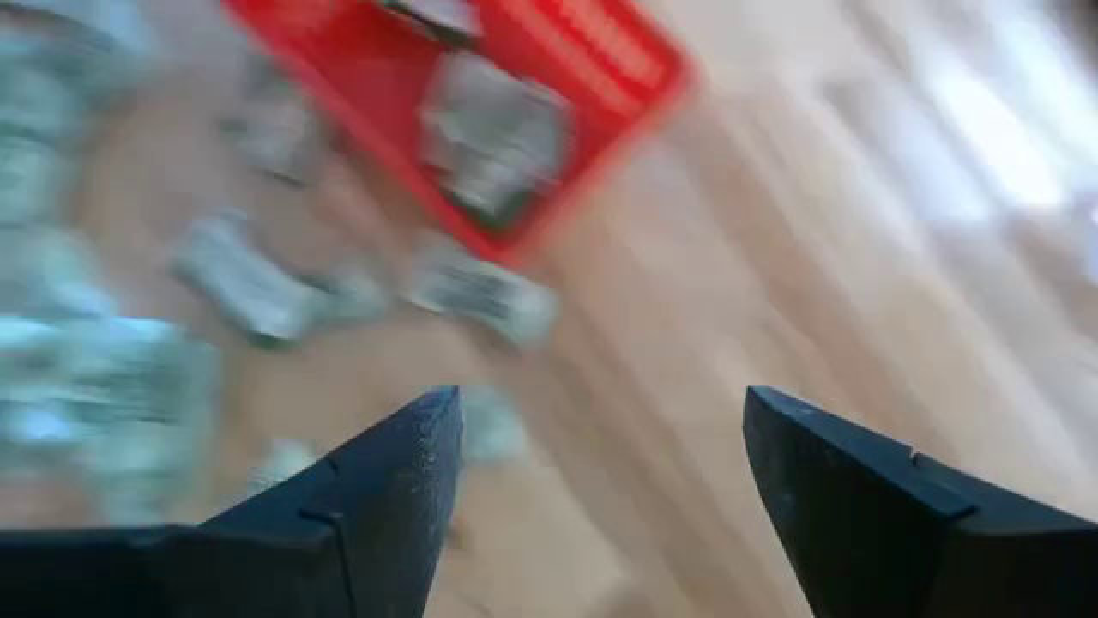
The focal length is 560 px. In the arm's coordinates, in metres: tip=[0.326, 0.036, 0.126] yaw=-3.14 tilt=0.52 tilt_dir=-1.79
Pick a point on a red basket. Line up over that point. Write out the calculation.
Red basket: pixel (585, 45)
Going straight down, the gripper lands at: (542, 399)
Error right in the image ≈ 0.018 m
Error up in the image ≈ 0.166 m
Image right, in the arm's axes = (cos(yaw), sin(yaw)) = (cos(-3.14), sin(-3.14)) = (-1.000, -0.002)
Image up, in the arm's axes = (-sin(yaw), cos(yaw)) = (0.002, -1.000)
Move = error right * image right + error up * image up = 0.018 * (-1.000, -0.002) + 0.166 * (0.002, -1.000) = (-0.018, -0.166) m
Target = tip + move = (0.326, 0.036) + (-0.018, -0.166) = (0.308, -0.130) m
Length of the move = sqrt((-0.018)^2 + (-0.166)^2) = 0.167 m
Lined up before the move (within 0.02 m)? 0.167 >= 0.02, so no
